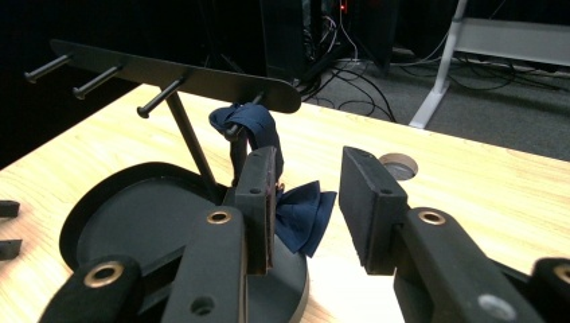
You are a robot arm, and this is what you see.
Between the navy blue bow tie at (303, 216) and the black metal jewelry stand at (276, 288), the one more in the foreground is the navy blue bow tie.
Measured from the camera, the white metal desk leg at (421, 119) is 1.35 m away.
